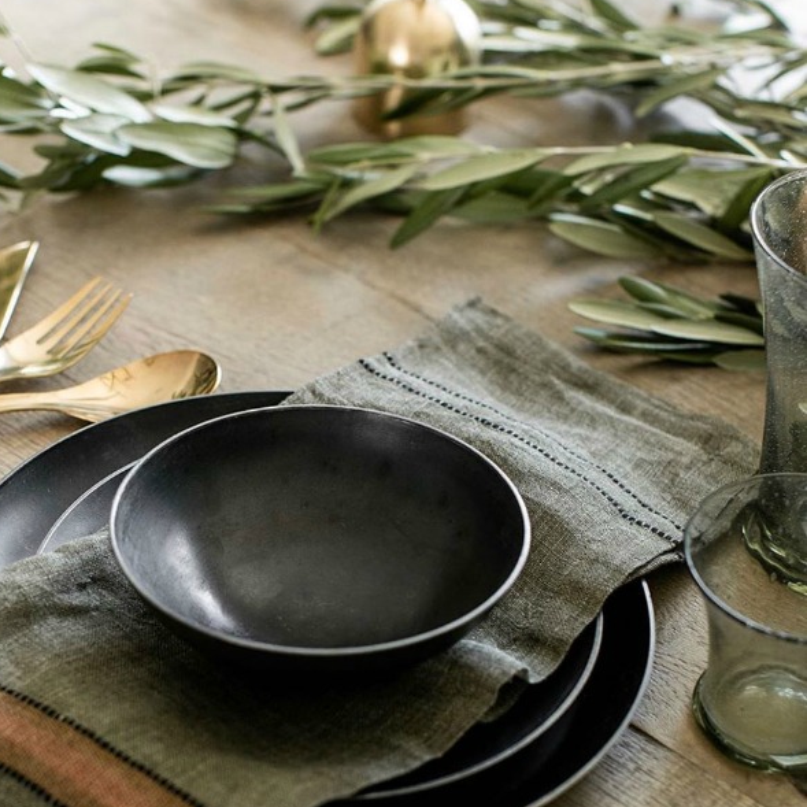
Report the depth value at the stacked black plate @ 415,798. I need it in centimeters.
Roughly 74.1 centimeters.
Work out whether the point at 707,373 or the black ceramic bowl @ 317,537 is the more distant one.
The point at 707,373.
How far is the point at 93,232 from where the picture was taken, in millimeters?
Roughly 1105 millimeters.
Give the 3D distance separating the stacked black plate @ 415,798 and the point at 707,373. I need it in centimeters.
Roughly 34.1 centimeters.
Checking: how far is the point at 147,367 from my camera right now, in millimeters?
Roughly 967 millimeters.
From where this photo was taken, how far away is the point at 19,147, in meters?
Roughly 1.180 meters.
